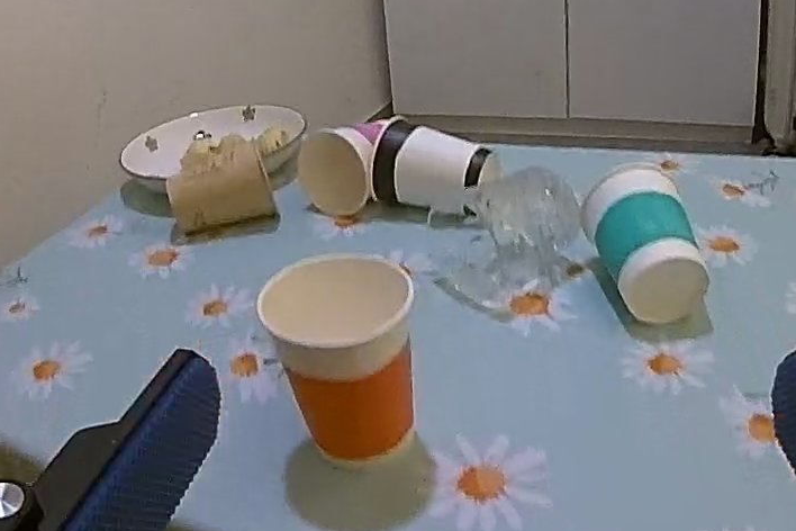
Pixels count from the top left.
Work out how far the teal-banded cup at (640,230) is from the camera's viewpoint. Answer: Approximately 422mm.
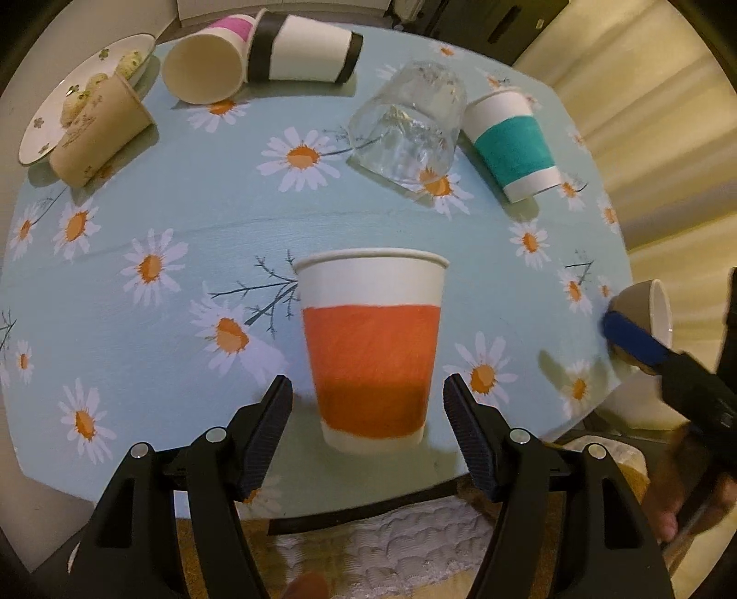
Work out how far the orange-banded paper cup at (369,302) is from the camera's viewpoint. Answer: Approximately 113mm.
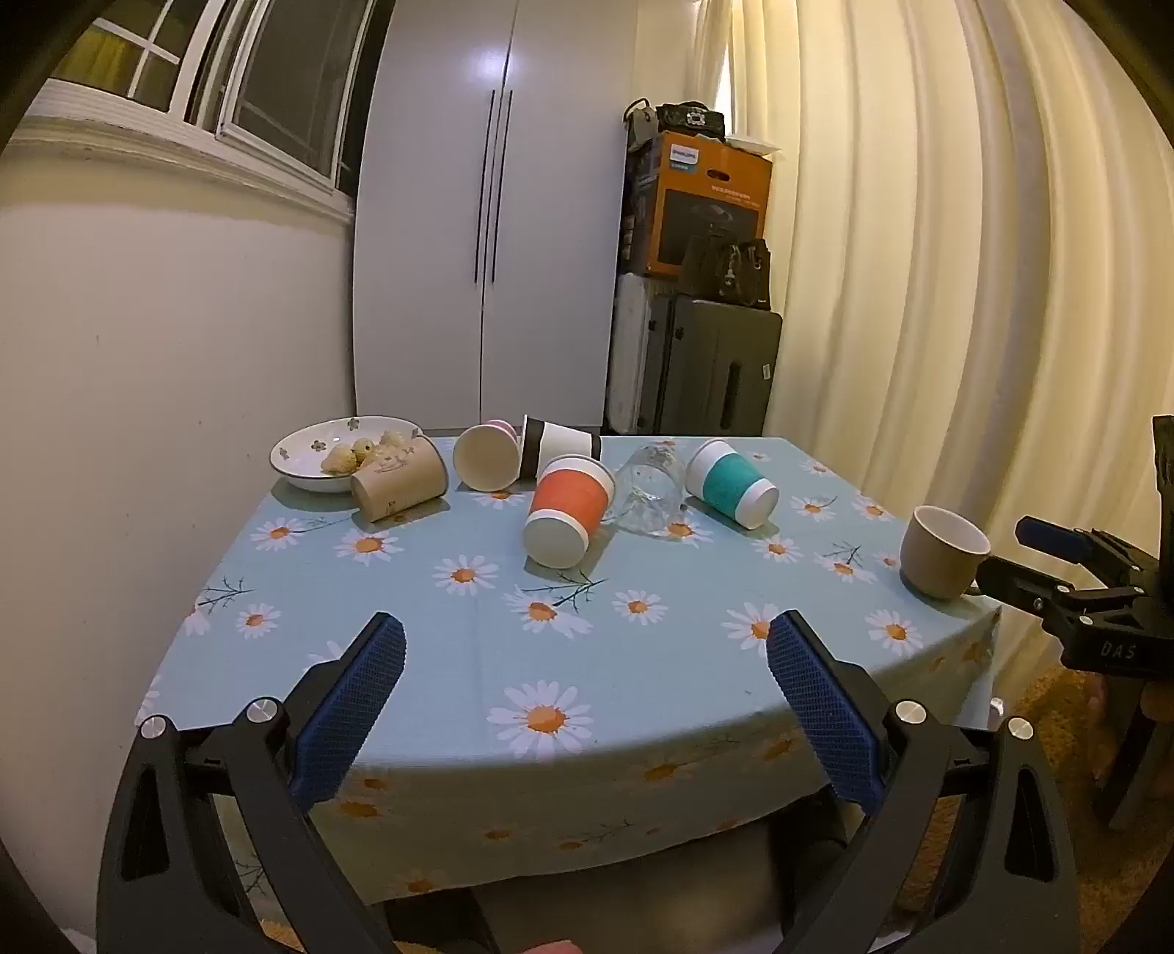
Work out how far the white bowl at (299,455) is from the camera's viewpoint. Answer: Approximately 510mm.
